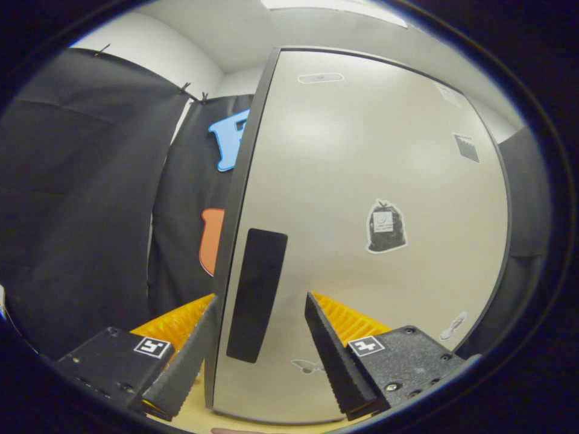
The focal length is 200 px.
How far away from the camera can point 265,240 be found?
15.4cm

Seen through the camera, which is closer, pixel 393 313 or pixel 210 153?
pixel 393 313

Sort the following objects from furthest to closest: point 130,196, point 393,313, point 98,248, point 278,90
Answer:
point 130,196
point 98,248
point 278,90
point 393,313

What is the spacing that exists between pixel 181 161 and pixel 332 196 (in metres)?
0.787

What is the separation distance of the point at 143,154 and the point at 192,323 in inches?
33.82

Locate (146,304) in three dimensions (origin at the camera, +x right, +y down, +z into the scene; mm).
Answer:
(-673, 486, 662)

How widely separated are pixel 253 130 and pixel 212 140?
68.5cm

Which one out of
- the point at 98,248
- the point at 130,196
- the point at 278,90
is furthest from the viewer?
the point at 130,196

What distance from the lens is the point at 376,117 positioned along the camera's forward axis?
0.155m

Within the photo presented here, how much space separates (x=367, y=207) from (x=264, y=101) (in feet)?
0.511

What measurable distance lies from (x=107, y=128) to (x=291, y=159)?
854mm

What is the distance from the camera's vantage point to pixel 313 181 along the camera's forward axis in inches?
6.14

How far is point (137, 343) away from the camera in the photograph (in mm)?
46

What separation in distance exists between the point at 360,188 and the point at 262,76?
0.190 metres

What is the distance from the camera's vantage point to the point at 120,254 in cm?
55.8

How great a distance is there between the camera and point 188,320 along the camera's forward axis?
8.8 cm

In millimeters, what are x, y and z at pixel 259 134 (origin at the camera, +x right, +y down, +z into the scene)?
(-25, -89, 167)

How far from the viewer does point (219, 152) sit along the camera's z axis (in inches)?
28.14

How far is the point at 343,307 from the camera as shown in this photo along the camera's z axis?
11.5 cm

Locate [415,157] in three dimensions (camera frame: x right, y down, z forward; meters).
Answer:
(0.120, -0.062, 0.147)

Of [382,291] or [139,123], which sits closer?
[382,291]

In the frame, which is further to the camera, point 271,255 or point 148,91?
point 148,91

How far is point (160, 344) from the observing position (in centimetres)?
5.2
